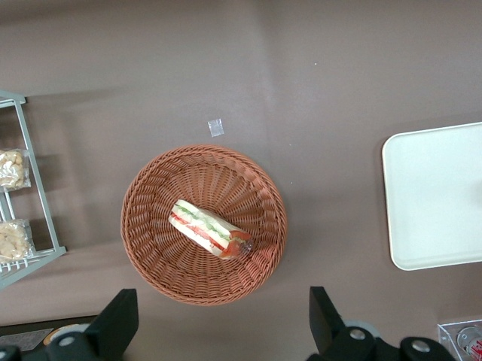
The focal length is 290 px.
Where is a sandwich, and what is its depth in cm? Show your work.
Position in the image: (208, 229)
Opposite edges: (201, 246), (218, 217)
Apparent size = sqrt((218 - 201)**2 + (246 - 217)**2) = 34 px
True size ~ 5.6 cm
Depth = focal length * true size / apparent size = 290 * 5.6 / 34 = 47.8 cm
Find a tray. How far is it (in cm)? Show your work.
Position in the image: (437, 195)
Opposite edges: (430, 129), (442, 265)
Apparent size = sqrt((442 - 430)**2 + (265 - 129)**2) = 137 px
True size ~ 26.5 cm
Depth = focal length * true size / apparent size = 290 * 26.5 / 137 = 56.1 cm
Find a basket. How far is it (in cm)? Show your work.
Position in the image: (189, 279)
Opposite edges: (126, 250), (281, 199)
Apparent size = sqrt((281 - 126)**2 + (250 - 199)**2) = 163 px
True size ~ 29.3 cm
Depth = focal length * true size / apparent size = 290 * 29.3 / 163 = 52.1 cm
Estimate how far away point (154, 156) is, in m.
0.56
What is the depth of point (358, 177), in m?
0.55
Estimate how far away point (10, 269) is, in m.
0.55
